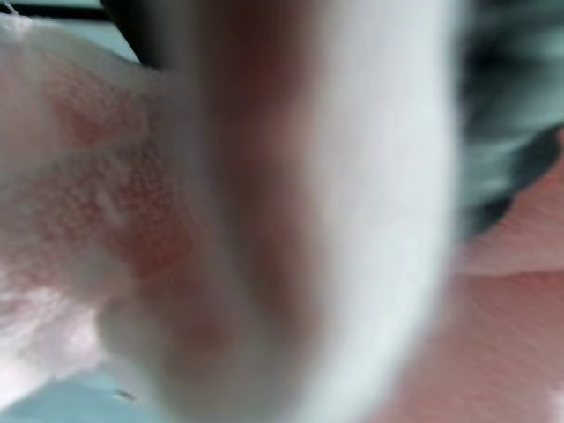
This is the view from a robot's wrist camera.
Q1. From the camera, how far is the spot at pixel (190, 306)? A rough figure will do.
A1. 0.06 metres.

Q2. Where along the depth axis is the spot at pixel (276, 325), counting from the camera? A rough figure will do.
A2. 0.06 metres.

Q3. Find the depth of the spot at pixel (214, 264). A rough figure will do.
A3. 0.06 metres.

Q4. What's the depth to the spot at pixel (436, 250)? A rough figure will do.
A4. 0.06 metres.

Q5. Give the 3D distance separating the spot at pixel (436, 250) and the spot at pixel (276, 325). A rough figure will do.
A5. 0.04 metres.

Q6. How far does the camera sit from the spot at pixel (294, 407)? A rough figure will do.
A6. 0.06 metres.

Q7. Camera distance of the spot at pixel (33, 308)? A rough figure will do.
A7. 0.05 metres.

